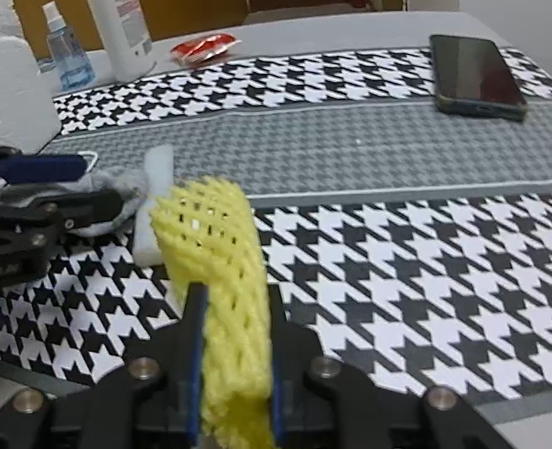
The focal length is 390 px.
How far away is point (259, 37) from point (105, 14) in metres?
0.199

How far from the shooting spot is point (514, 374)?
12.6 cm

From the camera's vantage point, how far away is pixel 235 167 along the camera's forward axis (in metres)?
0.253

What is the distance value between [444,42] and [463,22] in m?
0.147

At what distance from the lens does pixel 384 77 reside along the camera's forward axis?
323 mm

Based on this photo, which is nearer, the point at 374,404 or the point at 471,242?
the point at 374,404

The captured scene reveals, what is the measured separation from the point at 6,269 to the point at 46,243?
0.021 meters

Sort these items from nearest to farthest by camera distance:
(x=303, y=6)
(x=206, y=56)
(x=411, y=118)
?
(x=411, y=118) → (x=206, y=56) → (x=303, y=6)

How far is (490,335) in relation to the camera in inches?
5.55

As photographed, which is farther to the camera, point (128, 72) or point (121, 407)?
point (128, 72)

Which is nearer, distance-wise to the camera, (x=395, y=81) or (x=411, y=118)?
(x=411, y=118)

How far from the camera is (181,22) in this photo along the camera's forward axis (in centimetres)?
188.4

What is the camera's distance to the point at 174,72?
413 mm

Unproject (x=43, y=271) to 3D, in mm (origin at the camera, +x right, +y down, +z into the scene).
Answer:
(-93, 21, 134)

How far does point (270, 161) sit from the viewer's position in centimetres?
25.1

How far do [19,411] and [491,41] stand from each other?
0.462m

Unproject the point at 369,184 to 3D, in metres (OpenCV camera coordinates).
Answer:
(0.055, -0.023, 0.220)

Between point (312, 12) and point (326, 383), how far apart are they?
3706mm

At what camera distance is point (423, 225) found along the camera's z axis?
19.2 centimetres

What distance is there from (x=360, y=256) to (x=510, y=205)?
9.7cm

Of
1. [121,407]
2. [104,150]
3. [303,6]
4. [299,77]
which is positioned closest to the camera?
[121,407]

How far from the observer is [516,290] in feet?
0.502

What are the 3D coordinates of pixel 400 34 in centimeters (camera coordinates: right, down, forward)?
(15.5, -22.2, 40.3)
